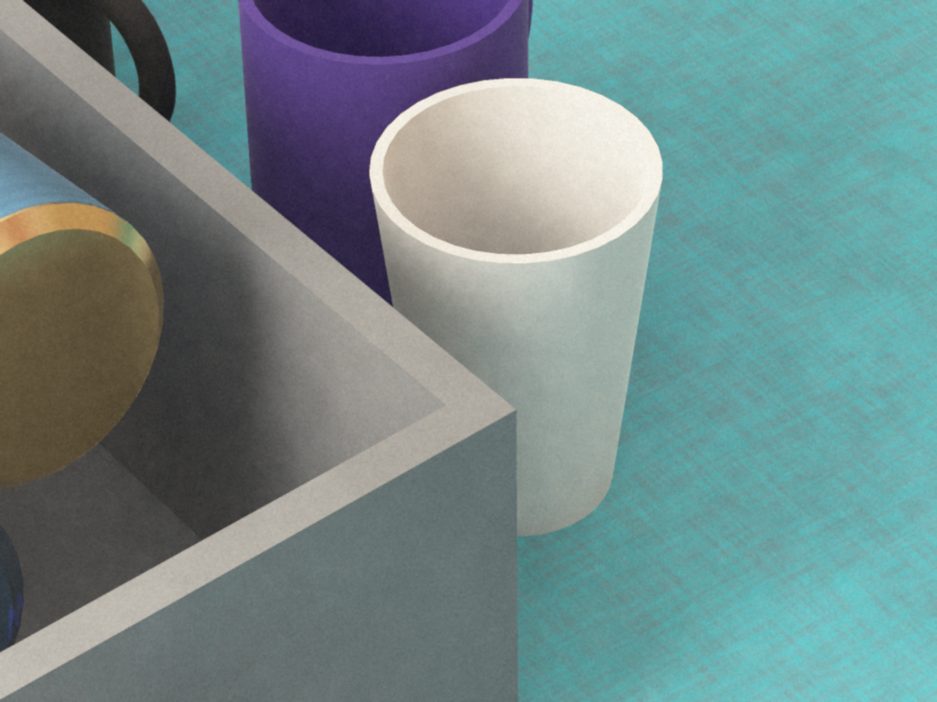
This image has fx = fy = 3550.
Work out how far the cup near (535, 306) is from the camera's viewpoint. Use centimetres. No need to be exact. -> The cup near (535, 306) sits about 81 centimetres away.
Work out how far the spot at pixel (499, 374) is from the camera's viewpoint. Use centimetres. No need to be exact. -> The spot at pixel (499, 374) sits about 83 centimetres away.
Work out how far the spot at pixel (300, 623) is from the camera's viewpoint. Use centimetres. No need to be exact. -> The spot at pixel (300, 623) sits about 73 centimetres away.
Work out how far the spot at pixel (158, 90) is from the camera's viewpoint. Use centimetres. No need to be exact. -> The spot at pixel (158, 90) sits about 94 centimetres away.
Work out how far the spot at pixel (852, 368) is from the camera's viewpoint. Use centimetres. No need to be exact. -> The spot at pixel (852, 368) sits about 92 centimetres away.
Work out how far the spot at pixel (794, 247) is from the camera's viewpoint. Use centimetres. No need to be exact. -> The spot at pixel (794, 247) sits about 96 centimetres away.
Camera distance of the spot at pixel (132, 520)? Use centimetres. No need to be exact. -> It's roughly 88 centimetres from the lens.
